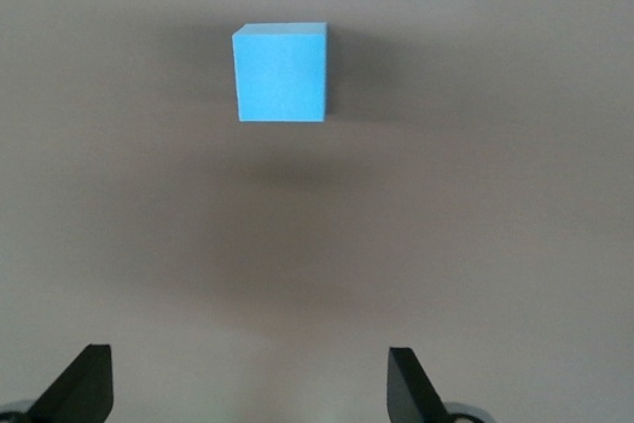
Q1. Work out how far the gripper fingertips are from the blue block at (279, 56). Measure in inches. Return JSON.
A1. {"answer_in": 7.8}

